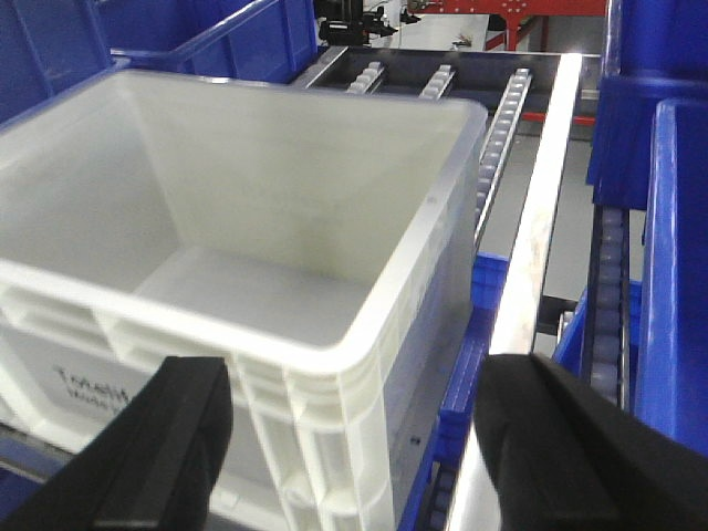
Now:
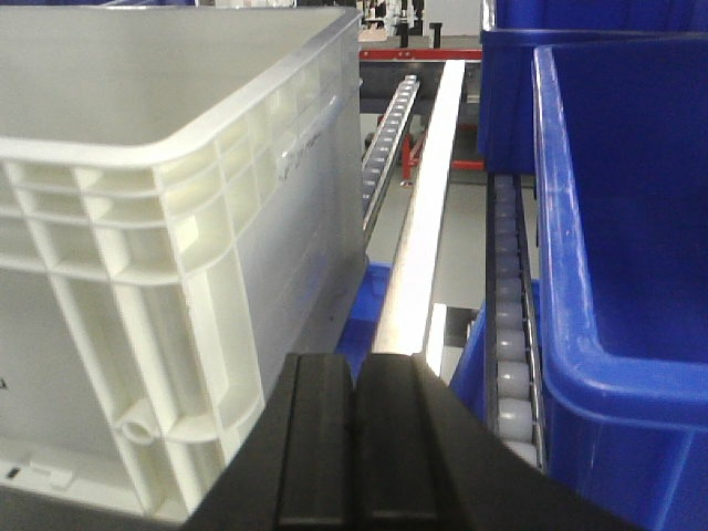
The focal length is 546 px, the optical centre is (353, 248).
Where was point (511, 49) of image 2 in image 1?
[632, 98]
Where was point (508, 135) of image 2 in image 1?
[620, 171]
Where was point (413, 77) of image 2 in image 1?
[525, 71]
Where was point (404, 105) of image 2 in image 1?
[515, 104]
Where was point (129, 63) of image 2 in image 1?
[273, 129]
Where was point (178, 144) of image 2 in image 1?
[352, 345]
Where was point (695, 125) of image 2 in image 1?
out of view
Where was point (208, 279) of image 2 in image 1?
[361, 417]
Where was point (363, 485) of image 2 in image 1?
on the gripper
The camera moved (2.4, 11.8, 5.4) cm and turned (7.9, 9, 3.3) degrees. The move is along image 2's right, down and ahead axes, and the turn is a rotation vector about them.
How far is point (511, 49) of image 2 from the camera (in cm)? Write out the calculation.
Same point in image 1: (632, 98)
Lens distortion: small
With the camera's turn undone = (632, 98) rotated by (-7.9, -9, -3.3) degrees = (519, 171)
Disparity in y = 171 - 49 = 122 px
Pixels from centre = 171 - 248 = -77 px
Depth = (focal length * move down - pixels from centre * move ahead) / disparity = (546 * 11.8 - (-77) * 5.4) / 122 = (6442.8 - (-415.8)) / 122 = 6858.6 / 122 = 56.2 cm
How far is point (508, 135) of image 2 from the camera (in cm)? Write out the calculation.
Same point in image 1: (620, 171)
Lens distortion: small
With the camera's turn undone = (620, 171) rotated by (-7.9, -9, -3.3) degrees = (516, 237)
Disparity in y = 237 - 135 = 102 px
Pixels from centre = 237 - 248 = -11 px
Depth = (focal length * move down - pixels from centre * move ahead) / disparity = (546 * 11.8 - (-11) * 5.4) / 102 = (6442.8 - (-59.4)) / 102 = 6502.2 / 102 = 63.7 cm
